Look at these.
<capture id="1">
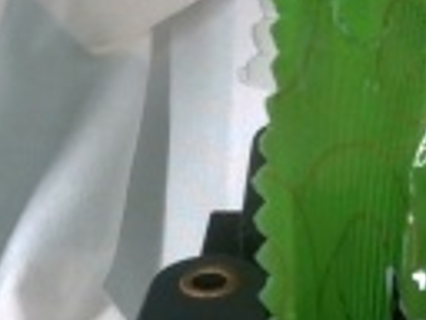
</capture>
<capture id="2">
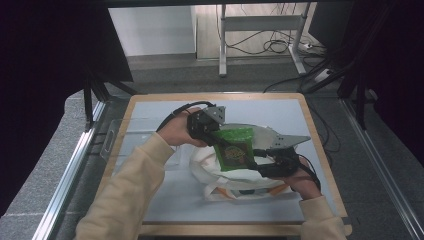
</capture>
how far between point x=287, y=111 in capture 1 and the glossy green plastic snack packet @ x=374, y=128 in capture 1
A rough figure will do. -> 1 cm
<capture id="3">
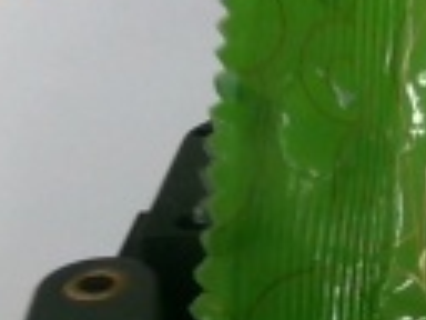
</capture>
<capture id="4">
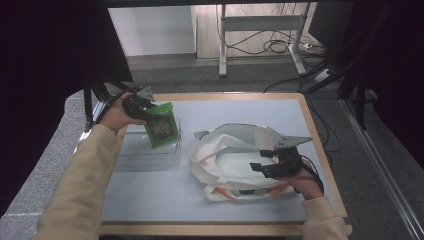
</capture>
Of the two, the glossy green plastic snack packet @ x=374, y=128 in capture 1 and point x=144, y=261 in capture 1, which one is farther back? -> point x=144, y=261 in capture 1
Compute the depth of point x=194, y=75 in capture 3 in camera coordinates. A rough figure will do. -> 25 cm
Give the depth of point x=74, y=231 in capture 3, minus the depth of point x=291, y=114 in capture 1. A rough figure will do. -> 17 cm
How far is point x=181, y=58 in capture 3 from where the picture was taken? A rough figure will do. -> 26 cm
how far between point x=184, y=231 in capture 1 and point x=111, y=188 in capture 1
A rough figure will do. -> 4 cm
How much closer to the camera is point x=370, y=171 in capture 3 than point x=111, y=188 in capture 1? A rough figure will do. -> 18 cm
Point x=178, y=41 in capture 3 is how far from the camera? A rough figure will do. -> 26 cm
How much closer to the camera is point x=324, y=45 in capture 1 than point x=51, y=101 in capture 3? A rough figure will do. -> 19 cm
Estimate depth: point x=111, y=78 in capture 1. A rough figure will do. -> 29 cm
